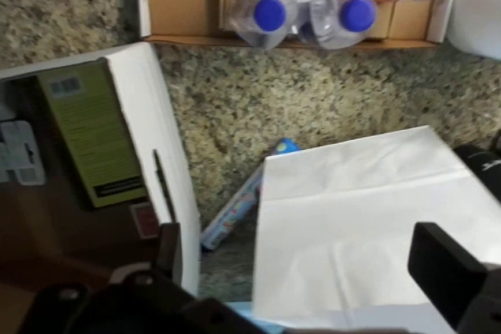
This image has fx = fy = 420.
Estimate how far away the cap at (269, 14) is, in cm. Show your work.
Physical span ≈ 3.0 cm
Opposite edges: (253, 14), (285, 14)
Apparent span = 285 - 253 = 32 px
Distance = focal length * physical span / apparent span = 420 * 3.0 / 32 = 39.4 cm
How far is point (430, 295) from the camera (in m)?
0.147
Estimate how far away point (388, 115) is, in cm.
64.9
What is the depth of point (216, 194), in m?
0.698
